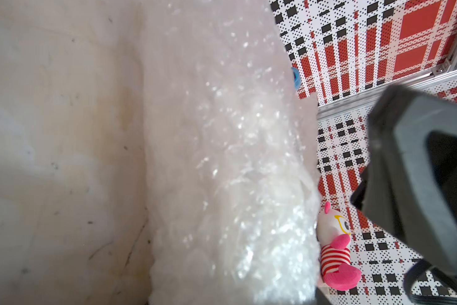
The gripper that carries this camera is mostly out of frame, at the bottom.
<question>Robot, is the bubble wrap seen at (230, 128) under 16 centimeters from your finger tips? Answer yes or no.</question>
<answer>yes</answer>
